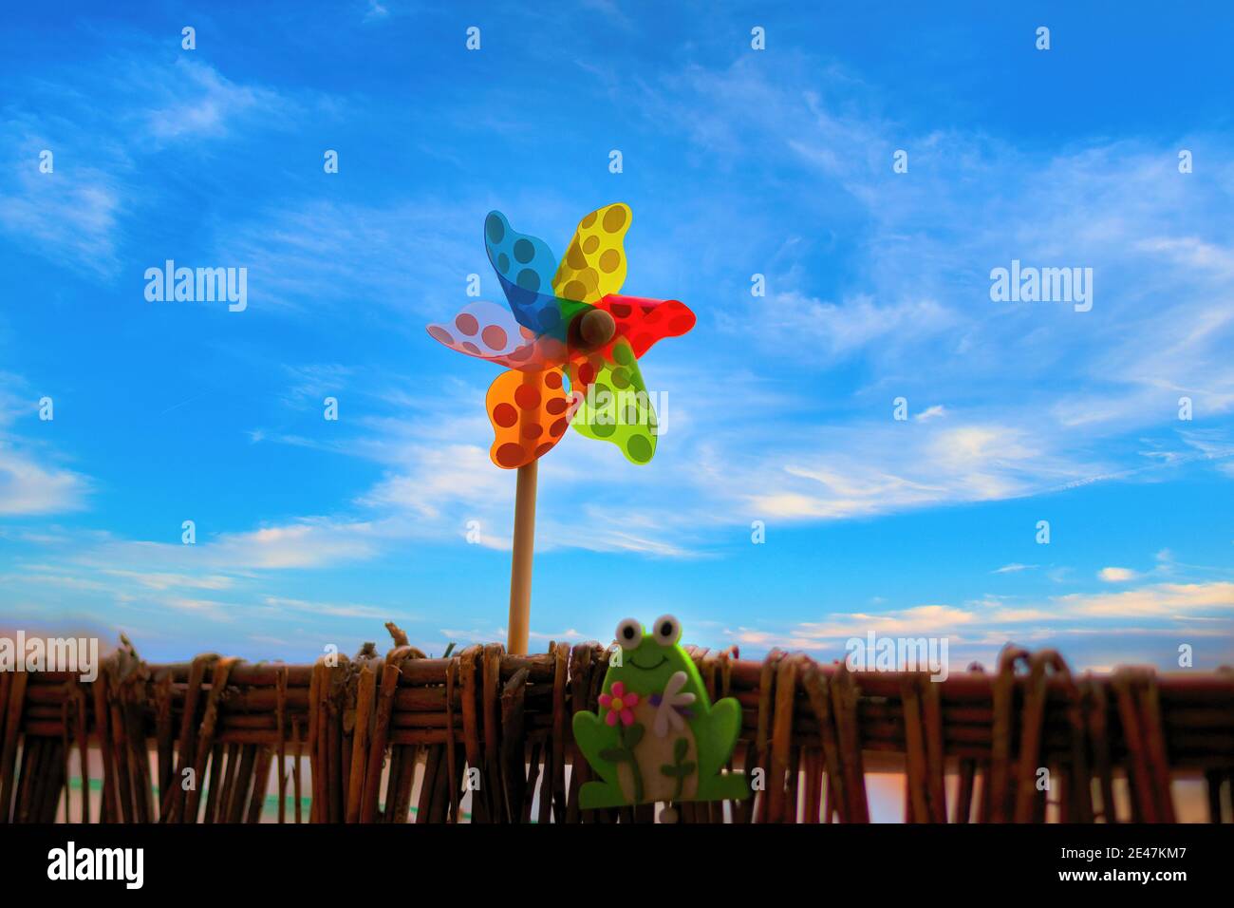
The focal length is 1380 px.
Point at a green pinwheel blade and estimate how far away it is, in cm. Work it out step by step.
Location: (617, 406)
Edges: (613, 344), (633, 463)
Span in the image = √((633 - 613)² + (463 - 344)²) = 121 px
True span ≈ 8.4 cm
Depth = focal length × true span / span in the image = 1380 × 8.4 / 121 = 95.8 cm
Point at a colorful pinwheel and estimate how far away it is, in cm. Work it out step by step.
Location: (558, 354)
Edges: (521, 652), (584, 217)
Span in the image = √((584 - 521)² + (652 - 217)²) = 440 px
True span ≈ 30.4 cm
Depth = focal length × true span / span in the image = 1380 × 30.4 / 440 = 95.3 cm
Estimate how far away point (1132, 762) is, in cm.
71.5
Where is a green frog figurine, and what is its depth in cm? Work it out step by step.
Location: (658, 727)
Edges: (638, 623), (670, 801)
Span in the image = √((670 - 638)² + (801 - 623)²) = 181 px
True span ≈ 10.1 cm
Depth = focal length × true span / span in the image = 1380 × 10.1 / 181 = 77.0 cm
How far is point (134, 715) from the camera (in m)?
0.85
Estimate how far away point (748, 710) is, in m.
0.79
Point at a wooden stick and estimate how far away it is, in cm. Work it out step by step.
Location: (523, 561)
Edges: (518, 652), (531, 463)
Span in the image = √((531 - 518)² + (652 - 463)²) = 189 px
True span ≈ 13.0 cm
Depth = focal length × true span / span in the image = 1380 × 13.0 / 189 = 94.9 cm
